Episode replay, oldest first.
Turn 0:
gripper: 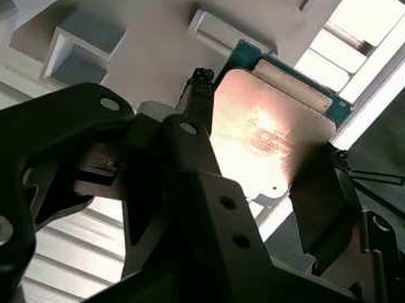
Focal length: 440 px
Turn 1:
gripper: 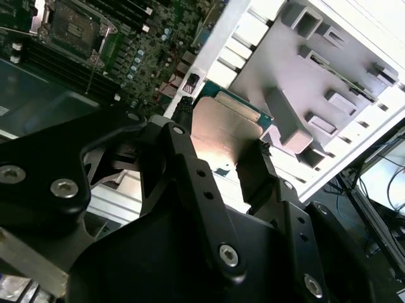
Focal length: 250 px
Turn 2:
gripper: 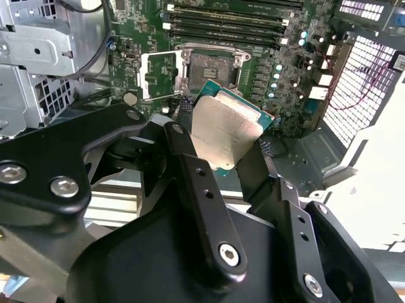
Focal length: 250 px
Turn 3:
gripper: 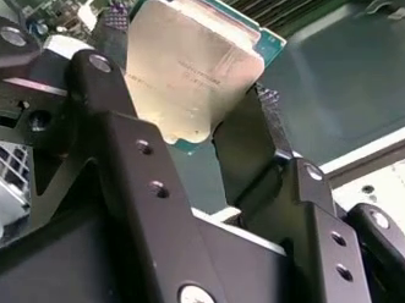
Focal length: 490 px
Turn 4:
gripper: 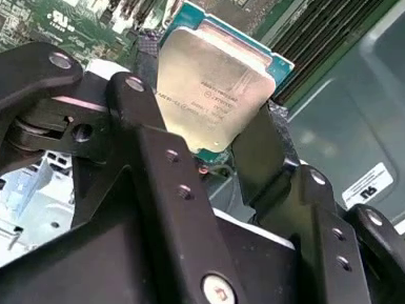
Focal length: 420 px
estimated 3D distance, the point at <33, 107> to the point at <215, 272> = 5.7 cm
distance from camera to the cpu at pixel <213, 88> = 14.4 cm
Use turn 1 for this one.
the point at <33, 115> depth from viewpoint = 32.0 cm
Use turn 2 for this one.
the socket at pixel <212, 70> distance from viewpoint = 35.0 cm
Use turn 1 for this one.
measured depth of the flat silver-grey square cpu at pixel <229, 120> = 14.1 cm
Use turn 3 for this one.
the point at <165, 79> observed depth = 14.6 cm
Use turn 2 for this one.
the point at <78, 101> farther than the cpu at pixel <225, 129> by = 24.3 cm
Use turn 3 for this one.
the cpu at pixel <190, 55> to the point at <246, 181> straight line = 4.0 cm
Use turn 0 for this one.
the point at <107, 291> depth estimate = 7.0 cm
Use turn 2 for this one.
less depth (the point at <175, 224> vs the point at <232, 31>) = The point at <175, 224>
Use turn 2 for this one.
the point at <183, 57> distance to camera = 33.6 cm
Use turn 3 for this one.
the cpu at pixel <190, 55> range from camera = 14.1 cm
